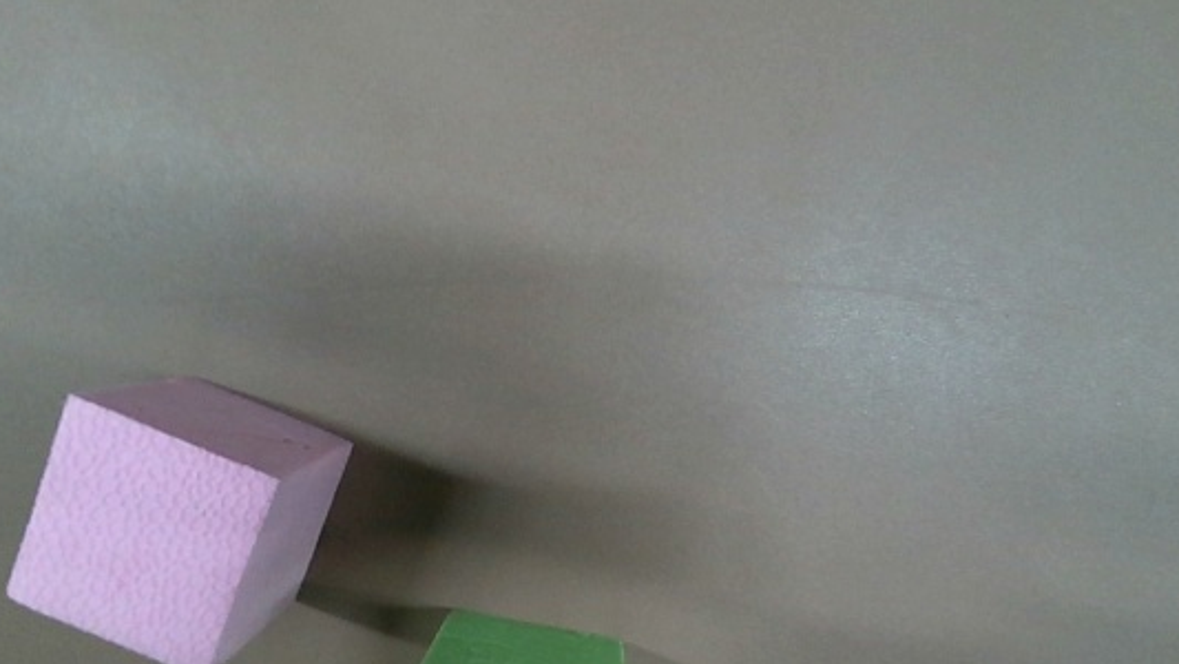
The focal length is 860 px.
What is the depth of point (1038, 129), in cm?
26.2
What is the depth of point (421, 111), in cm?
27.1
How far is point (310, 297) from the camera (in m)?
0.279
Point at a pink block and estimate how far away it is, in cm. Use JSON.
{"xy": [186, 494], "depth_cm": 22.3}
